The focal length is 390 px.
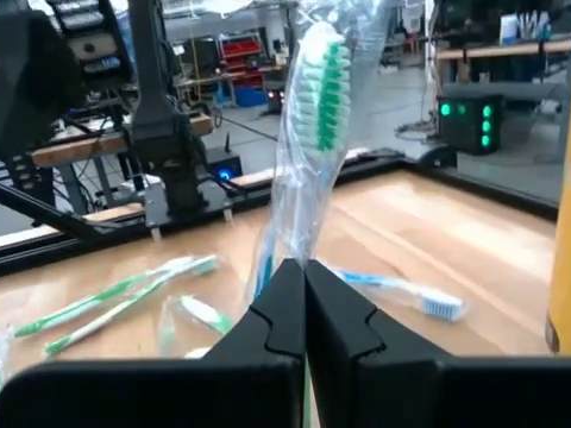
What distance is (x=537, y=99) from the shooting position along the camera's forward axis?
10.003ft

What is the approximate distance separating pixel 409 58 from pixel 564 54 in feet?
10.307

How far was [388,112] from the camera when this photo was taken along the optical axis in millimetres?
5225

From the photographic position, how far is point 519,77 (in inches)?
128.50

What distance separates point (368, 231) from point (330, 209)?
0.091 meters

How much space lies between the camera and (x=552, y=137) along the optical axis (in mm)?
3544

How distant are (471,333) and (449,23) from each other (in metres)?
4.384

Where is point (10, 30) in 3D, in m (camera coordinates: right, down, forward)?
(-0.140, -0.094, 0.189)

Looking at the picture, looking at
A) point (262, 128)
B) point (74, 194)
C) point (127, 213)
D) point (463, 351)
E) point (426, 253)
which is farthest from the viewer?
point (262, 128)

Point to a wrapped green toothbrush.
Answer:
(314,131)

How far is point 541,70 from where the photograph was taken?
307.2 centimetres

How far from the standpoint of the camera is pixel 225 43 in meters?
5.290

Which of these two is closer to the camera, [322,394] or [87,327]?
[322,394]

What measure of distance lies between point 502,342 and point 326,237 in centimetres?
23.0

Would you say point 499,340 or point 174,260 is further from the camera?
point 174,260

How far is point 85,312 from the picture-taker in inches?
15.30

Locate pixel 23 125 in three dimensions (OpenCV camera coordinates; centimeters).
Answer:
(-13.0, -4.4, 18.4)

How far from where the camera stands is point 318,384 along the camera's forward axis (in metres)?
0.087
